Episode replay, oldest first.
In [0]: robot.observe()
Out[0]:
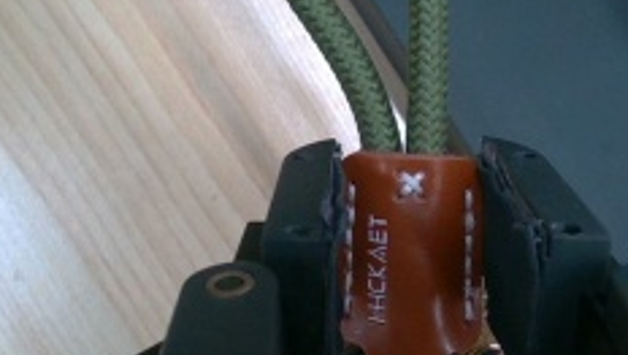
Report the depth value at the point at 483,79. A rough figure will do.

8 inches

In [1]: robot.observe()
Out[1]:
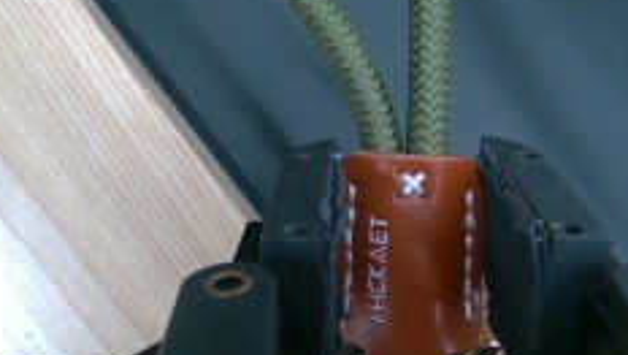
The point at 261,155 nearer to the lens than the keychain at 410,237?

no

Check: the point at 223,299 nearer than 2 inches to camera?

no

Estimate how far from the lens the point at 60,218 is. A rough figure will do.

7 inches

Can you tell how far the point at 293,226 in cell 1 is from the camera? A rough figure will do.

3 inches

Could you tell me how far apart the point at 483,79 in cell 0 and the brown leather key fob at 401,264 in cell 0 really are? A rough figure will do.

5 inches

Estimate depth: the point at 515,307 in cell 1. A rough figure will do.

3 inches

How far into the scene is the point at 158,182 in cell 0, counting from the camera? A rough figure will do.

8 inches

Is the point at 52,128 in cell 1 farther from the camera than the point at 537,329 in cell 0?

yes

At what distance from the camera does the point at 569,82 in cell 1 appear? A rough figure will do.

7 inches

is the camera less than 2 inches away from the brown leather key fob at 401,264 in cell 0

no

